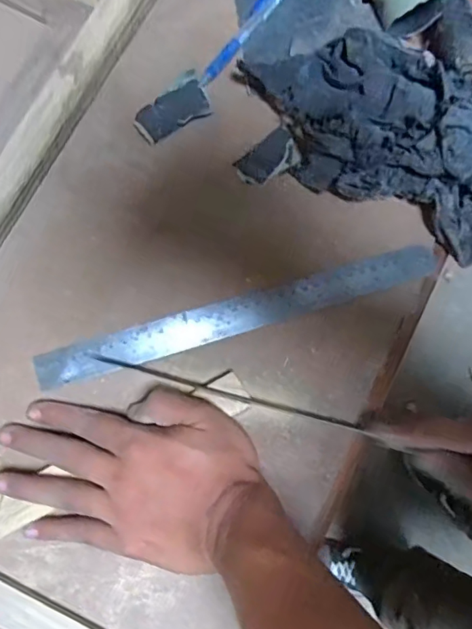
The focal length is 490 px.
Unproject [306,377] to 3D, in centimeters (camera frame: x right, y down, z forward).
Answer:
(5.5, 4.9, 38.5)

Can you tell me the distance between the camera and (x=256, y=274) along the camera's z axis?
1.304ft

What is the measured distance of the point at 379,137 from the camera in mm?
379

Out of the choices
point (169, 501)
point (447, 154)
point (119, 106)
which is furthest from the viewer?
point (119, 106)

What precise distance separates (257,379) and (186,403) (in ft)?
0.212

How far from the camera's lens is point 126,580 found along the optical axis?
348 millimetres

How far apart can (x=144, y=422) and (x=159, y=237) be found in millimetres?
146

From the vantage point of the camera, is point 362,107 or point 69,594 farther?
point 362,107

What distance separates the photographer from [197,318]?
0.384 meters

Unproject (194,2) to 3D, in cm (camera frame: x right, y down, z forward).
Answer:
(-3.7, -27.6, 43.5)

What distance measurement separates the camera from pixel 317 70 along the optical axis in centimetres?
39.4

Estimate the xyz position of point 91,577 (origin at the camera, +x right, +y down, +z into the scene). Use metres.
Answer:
(-0.102, 0.185, 0.347)

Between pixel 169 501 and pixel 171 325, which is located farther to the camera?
pixel 171 325

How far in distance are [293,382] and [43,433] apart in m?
0.189

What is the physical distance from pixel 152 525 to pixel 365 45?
0.399 m

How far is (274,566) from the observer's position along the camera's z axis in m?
0.258

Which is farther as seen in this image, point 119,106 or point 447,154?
point 119,106

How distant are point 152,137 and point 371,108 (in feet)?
0.579

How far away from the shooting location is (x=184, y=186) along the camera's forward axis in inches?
16.00

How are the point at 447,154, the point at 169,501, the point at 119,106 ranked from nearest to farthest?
the point at 169,501, the point at 447,154, the point at 119,106

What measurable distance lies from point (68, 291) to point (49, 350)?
4.7 centimetres

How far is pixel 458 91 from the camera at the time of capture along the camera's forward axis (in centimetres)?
38.5

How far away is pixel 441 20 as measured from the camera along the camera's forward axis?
416 mm
